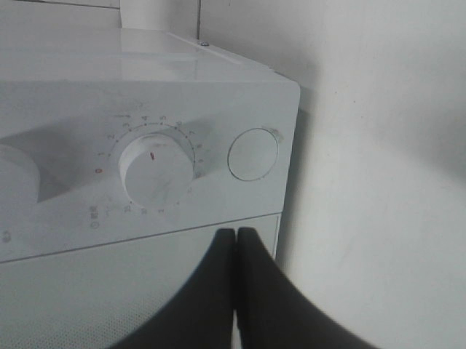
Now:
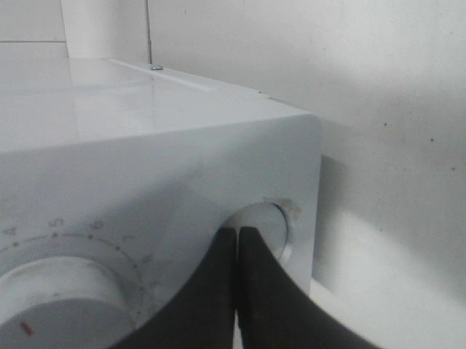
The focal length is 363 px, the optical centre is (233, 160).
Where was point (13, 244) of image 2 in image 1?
[144, 124]
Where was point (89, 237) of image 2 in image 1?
[175, 128]
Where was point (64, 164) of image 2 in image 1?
[169, 91]
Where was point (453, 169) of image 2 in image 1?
[361, 117]
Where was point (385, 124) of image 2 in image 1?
[335, 93]
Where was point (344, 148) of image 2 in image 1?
[315, 106]
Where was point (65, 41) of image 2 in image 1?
[119, 8]
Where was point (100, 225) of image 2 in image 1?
[180, 123]
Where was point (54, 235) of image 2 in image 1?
[161, 123]
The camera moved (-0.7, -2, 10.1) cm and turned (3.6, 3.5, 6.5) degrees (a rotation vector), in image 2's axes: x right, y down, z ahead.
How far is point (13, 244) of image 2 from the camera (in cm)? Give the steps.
Same point in image 1: (144, 124)
Lens distortion: small
Corrected for the turn = (144, 124) rotated by (-3.6, -3.5, -6.5) degrees = (118, 158)
Shift in x = 118 - 13 = 105 px
Pixels from centre = 118 - 233 = -115 px
Depth = (focal length * move right - pixels from centre * move ahead) / shift = (363 * (-0.7) - (-115) * 10.1) / 105 = (-254.1 - (-1161.5)) / 105 = 907.4 / 105 = 8.6 cm
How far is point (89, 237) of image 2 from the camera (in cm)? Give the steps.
Same point in image 1: (175, 128)
Lens distortion: small
Corrected for the turn = (175, 128) rotated by (-3.6, -3.5, -6.5) degrees = (150, 159)
Shift in y = 159 - 237 = -78 px
Pixels from centre = 159 - 160 = -1 px
Depth = (focal length * move down - pixels from centre * move ahead) / shift = (363 * (-2) - (-1) * 10.1) / (-78) = (-726 - (-10.1)) / (-78) = -715.9 / (-78) = 9.2 cm
